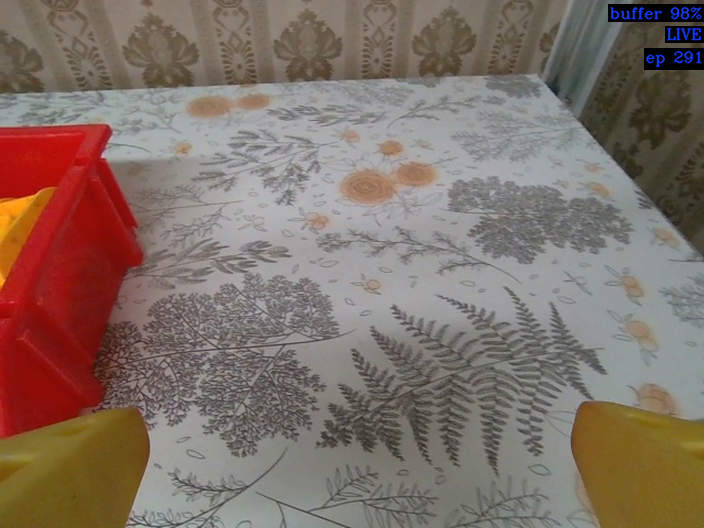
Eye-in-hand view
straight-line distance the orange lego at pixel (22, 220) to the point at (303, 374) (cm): 15.0
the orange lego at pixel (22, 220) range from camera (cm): 19.4
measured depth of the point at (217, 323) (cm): 24.2
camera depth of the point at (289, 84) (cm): 42.6
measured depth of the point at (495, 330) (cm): 24.5
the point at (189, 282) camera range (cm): 26.1
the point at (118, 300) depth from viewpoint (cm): 25.0
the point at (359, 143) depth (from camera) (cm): 36.3
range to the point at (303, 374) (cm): 22.3
